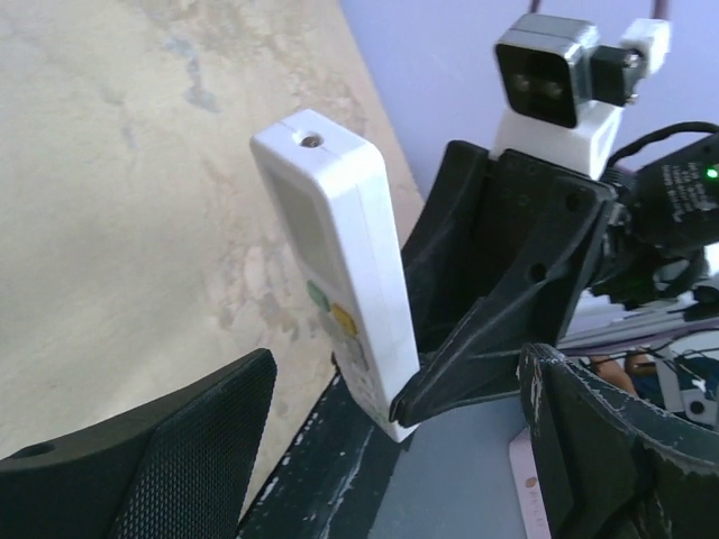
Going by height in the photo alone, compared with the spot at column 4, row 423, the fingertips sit higher.
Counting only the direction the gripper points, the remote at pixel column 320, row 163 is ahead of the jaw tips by 1.5 centimeters.
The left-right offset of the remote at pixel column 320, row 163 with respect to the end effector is 1.7 centimeters to the left.
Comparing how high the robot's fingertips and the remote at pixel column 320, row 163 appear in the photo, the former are lower.
